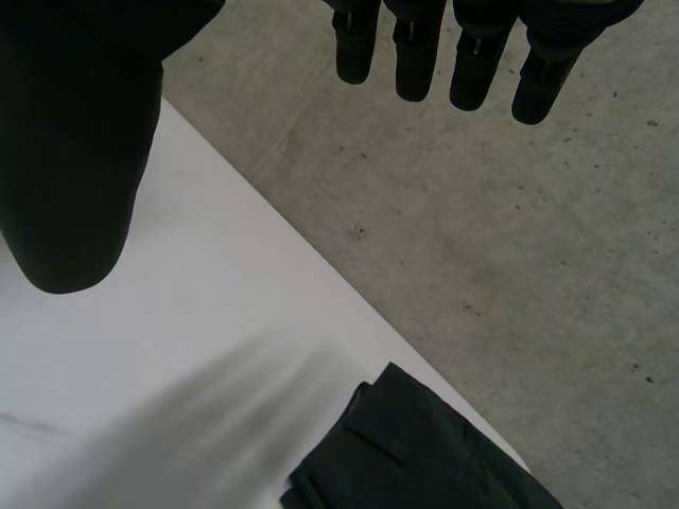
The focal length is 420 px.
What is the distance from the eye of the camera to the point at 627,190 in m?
0.544

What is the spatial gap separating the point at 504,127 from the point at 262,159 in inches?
15.29

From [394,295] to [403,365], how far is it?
12.2 cm

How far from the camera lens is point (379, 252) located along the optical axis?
670 millimetres

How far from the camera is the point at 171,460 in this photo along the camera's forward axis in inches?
10.02

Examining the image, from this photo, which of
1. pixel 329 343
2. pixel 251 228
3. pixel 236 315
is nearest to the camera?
pixel 236 315

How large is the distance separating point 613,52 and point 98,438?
2.227 ft

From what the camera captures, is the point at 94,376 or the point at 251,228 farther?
the point at 251,228

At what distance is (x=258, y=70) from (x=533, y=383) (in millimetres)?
661

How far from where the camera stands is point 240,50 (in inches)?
27.99

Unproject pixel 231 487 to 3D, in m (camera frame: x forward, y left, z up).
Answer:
(0.269, 0.067, -0.153)

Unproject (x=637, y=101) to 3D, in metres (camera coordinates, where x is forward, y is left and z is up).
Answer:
(0.529, -0.385, 0.192)

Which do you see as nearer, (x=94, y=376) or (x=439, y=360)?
(x=94, y=376)

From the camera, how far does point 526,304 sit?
0.603 meters

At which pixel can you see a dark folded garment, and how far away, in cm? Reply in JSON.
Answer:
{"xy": [424, 456], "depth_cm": 30.4}

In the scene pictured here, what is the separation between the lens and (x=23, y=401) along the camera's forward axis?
226mm

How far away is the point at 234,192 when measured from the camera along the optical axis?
25.61 inches

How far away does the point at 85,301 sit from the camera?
0.300 m
